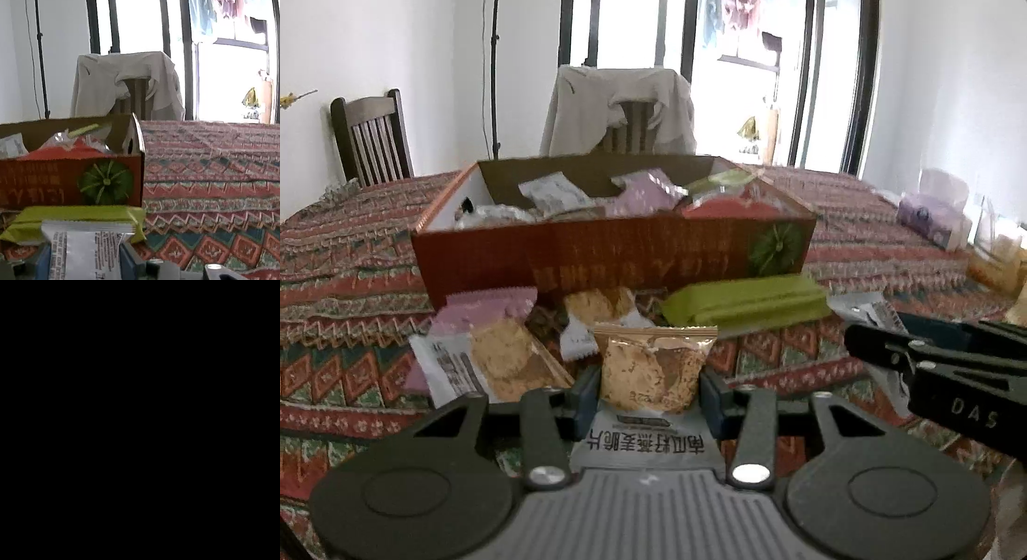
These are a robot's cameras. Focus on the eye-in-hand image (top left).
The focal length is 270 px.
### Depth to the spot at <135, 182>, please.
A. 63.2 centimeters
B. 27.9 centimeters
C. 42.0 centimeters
B

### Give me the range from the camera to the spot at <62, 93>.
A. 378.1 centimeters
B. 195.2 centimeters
B

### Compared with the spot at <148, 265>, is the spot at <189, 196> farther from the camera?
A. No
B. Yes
B

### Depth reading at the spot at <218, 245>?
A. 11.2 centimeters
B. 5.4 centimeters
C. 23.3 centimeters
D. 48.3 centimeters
C

